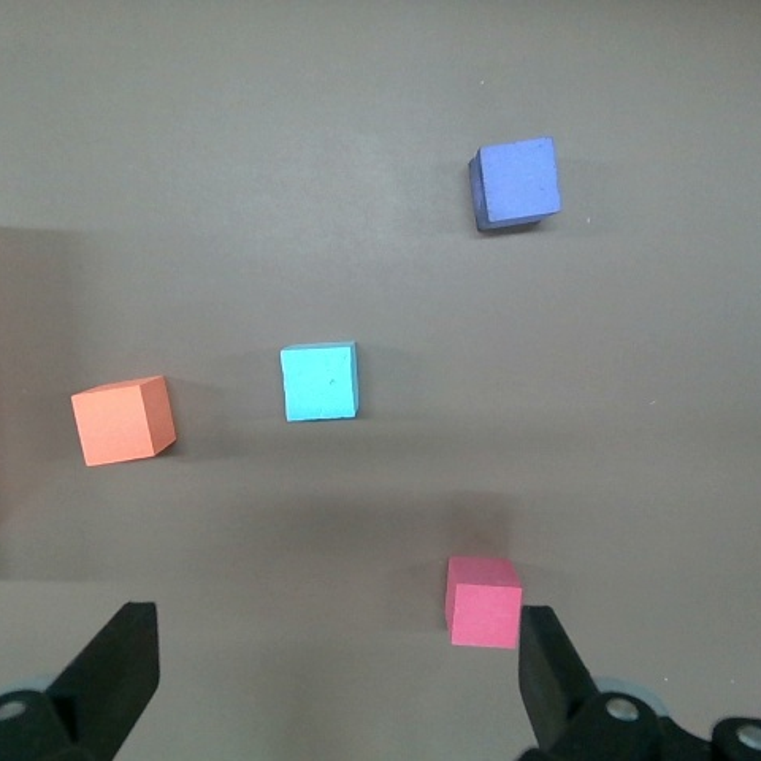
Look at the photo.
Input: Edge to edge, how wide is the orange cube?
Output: 7.6 centimeters
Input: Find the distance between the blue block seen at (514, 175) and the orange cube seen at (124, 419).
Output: 37.7 centimeters
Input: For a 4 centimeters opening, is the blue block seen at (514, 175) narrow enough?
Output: nope
